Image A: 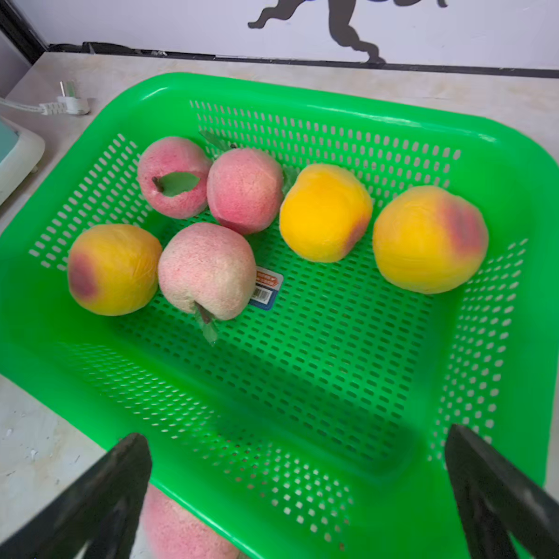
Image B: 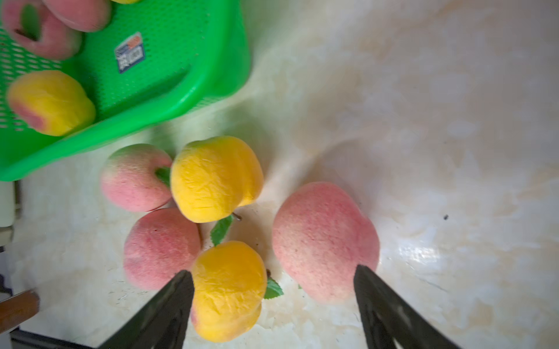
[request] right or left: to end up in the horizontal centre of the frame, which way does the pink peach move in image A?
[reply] right
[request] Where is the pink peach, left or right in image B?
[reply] left
